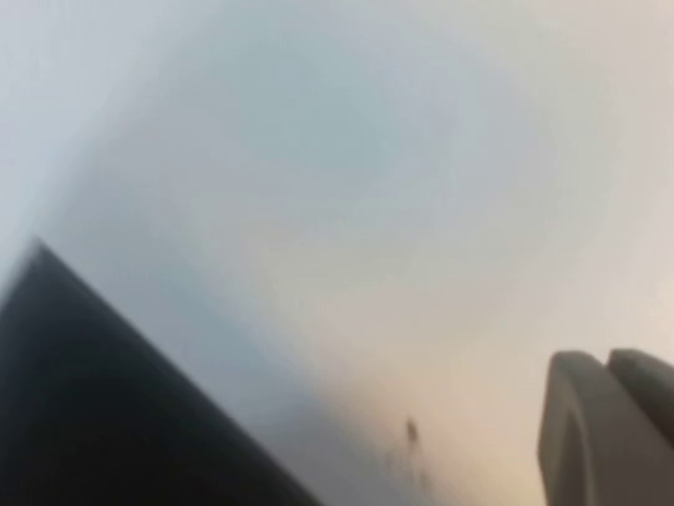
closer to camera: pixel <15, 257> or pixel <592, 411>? pixel <592, 411>
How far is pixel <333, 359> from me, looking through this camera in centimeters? around 18.7 cm
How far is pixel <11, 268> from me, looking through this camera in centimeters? around 20.1 cm
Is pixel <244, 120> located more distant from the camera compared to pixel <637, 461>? yes
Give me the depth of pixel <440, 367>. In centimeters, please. around 18.4 cm
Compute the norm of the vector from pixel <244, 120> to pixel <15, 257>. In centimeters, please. around 7.3 cm
